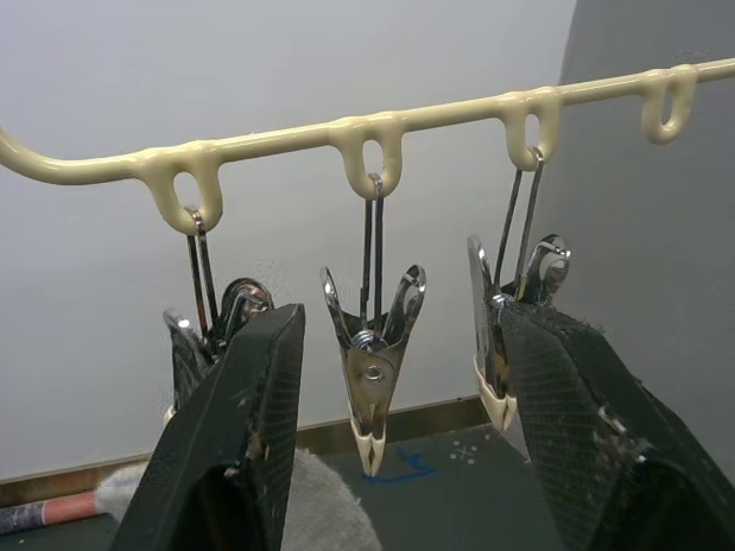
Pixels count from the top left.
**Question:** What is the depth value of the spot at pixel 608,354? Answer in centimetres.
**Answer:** It's roughly 7.4cm from the lens.

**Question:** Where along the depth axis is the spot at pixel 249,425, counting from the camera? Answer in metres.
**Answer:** Approximately 0.063m.

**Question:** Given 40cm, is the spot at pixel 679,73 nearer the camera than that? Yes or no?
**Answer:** yes

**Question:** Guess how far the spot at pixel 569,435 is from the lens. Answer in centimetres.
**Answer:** Somewhere near 7.2cm.

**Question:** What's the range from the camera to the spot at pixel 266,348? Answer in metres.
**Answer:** Its depth is about 0.076m.

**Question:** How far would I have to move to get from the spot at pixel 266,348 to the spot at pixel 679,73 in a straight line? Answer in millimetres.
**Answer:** Around 172mm.

